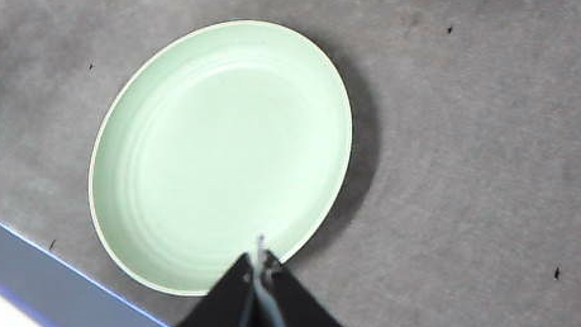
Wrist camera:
Which way, and how far, should the hand shift sideways to be centered on the plate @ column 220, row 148? Answer: left: 1.0in
What's the forward offset of the plate from the fingertips along the tool axis? Answer: approximately 10.5in
